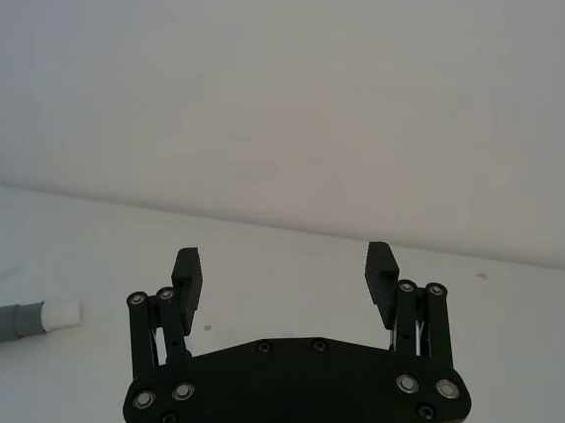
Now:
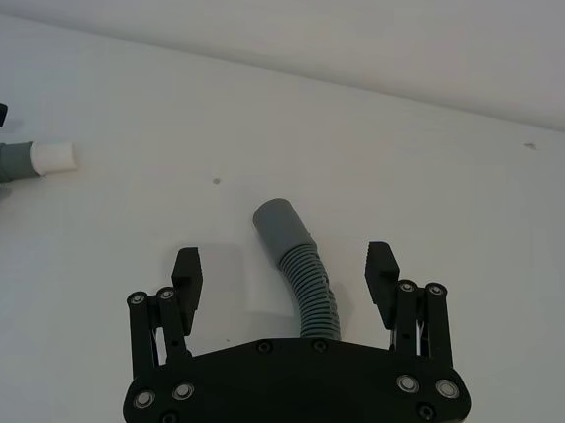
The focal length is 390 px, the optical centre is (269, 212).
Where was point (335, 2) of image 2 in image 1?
[299, 175]
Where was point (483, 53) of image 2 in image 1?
[420, 208]
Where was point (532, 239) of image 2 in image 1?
[489, 364]
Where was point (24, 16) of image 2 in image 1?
[41, 191]
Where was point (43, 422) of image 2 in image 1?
out of view
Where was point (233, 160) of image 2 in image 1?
[220, 309]
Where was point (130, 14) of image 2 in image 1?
[132, 187]
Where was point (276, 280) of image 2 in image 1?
hidden
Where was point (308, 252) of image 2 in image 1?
hidden
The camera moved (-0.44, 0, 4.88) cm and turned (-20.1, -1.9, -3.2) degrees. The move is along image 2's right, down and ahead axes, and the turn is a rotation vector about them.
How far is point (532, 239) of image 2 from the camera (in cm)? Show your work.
In image 1: (489, 364)
Lens distortion: small
Without the rotation = (489, 364) rotated by (20.1, 1.9, 3.2) degrees = (485, 233)
Parallax in x = 485 - 532 = -47 px
Pixels from centre = 485 - 269 = 216 px
Depth = (focal length * move right - pixels from centre * move ahead) / parallax = (390 * (-0.44) - 216 * 4.88) / (-47) = (-171.6 - 1054.08) / (-47) = -1225.68 / (-47) = 26.1 cm
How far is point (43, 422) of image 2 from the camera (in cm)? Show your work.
In image 1: out of view, so can't triangulate
Depth by eye ≈ 17.7 cm
